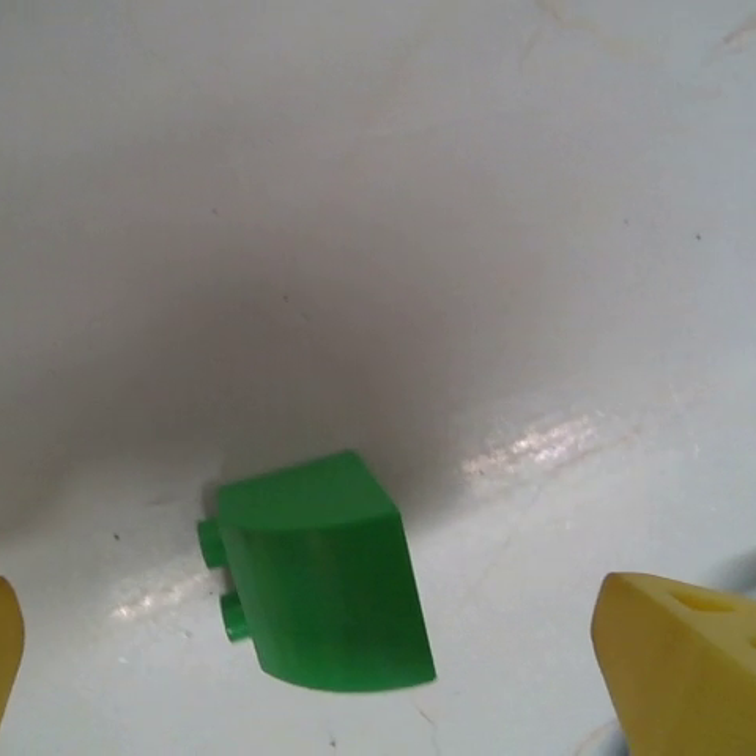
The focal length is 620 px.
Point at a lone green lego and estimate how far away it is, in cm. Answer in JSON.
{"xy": [325, 575], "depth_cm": 9.8}
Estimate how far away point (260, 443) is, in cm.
12.2
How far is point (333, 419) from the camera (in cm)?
12.4
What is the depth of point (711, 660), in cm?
6.8
